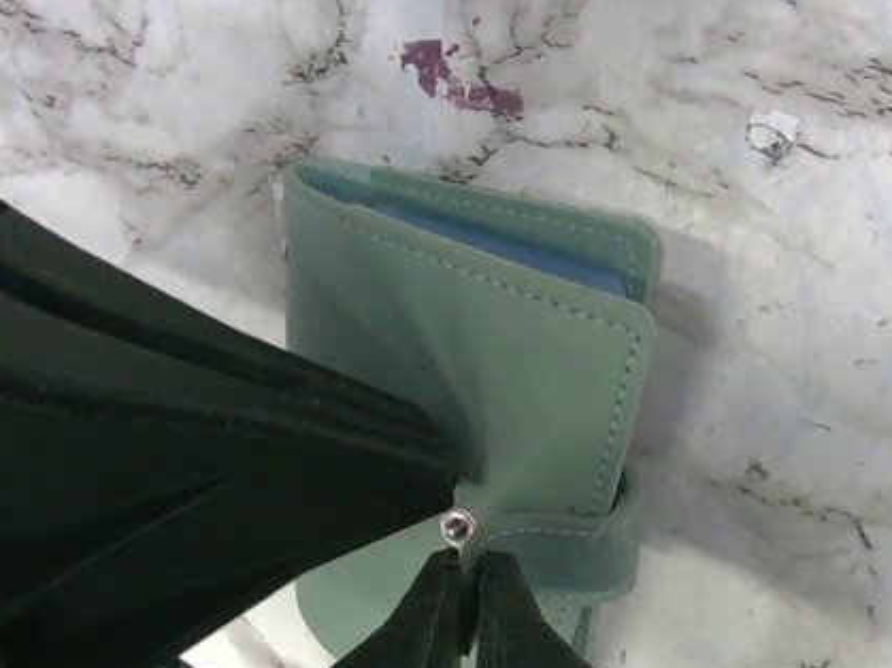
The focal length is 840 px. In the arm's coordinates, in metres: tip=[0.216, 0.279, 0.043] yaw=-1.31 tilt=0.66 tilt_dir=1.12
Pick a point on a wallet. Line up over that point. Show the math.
Wallet: pixel (494, 307)
Spot straight below the gripper: (561, 497)
Offset right in the picture: about 0.000 m
Offset up in the picture: about 0.046 m
Picture right, in the arm's axes = (cos(yaw), sin(yaw)) = (cos(-1.31), sin(-1.31)) = (0.258, -0.966)
Picture up, in the arm's axes = (-sin(yaw), cos(yaw)) = (0.966, 0.258)
Move = offset right * picture right + offset up * picture up = 0.000 * (0.258, -0.966) + 0.046 * (0.966, 0.258) = (0.044, 0.012) m
Target = tip + move = (0.216, 0.279) + (0.044, 0.012) = (0.260, 0.291) m
Length of the move = sqrt(0.044^2 + 0.012^2) = 0.046 m
Lined up already (within 0.02 m)? 0.046 >= 0.02, so no
